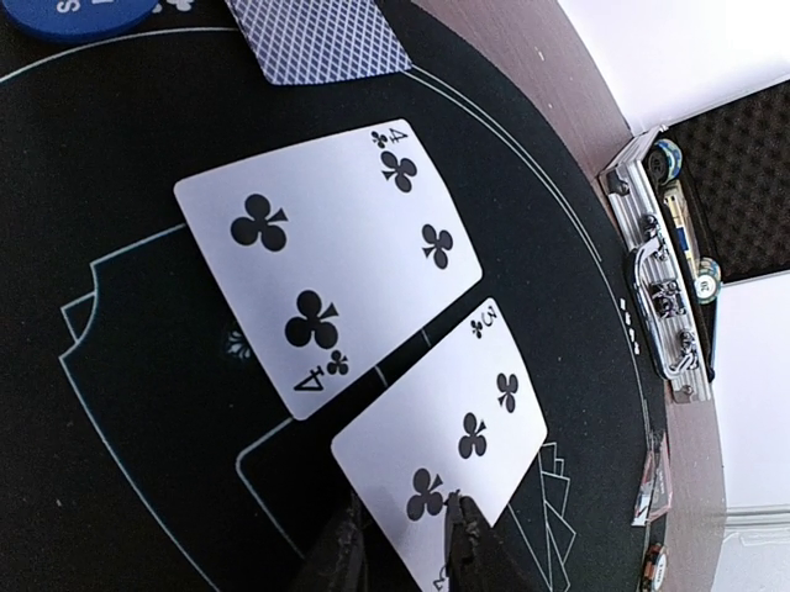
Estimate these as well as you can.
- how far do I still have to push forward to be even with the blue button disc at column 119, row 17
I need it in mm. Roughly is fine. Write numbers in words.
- Thirty-three millimetres.
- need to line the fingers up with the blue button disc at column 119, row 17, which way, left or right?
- Left.
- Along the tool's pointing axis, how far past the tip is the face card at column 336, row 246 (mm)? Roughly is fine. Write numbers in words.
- Forty-two millimetres.
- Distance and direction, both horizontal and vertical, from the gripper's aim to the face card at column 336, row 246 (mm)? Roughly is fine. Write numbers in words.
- Left nineteen millimetres and up fifty-five millimetres.
